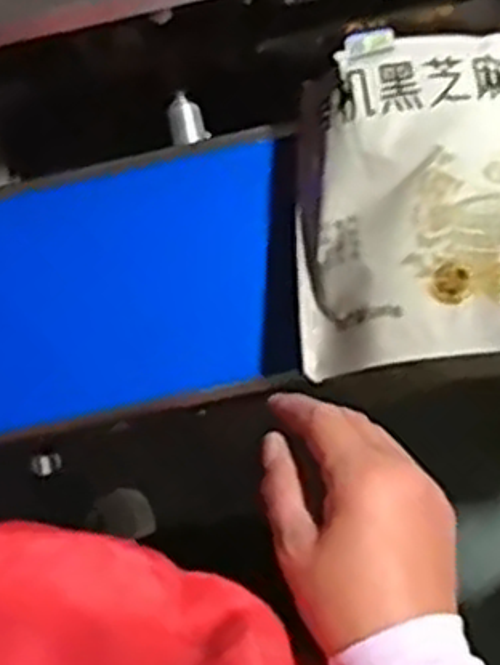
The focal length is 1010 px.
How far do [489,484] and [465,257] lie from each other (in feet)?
3.020

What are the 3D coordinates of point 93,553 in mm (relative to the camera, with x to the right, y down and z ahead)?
(-60, 83, 393)

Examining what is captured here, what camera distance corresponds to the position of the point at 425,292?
0.500 metres

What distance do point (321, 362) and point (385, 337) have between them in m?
0.045

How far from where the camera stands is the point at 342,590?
420 mm

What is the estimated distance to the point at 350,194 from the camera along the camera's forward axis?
52.8cm

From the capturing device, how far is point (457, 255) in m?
0.500

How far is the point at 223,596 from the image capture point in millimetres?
434

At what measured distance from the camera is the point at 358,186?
526 millimetres

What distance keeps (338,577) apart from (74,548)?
0.353 feet

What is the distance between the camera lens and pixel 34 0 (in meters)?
0.505

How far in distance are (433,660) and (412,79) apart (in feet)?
0.928

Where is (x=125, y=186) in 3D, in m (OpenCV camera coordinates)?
(-0.075, -0.088, 0.603)

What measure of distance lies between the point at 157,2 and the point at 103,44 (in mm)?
71

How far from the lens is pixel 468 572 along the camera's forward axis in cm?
138.0

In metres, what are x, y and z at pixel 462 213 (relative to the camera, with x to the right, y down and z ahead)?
(0.105, -0.059, 0.503)

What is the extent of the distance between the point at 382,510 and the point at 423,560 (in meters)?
0.027

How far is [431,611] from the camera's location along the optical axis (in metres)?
0.424
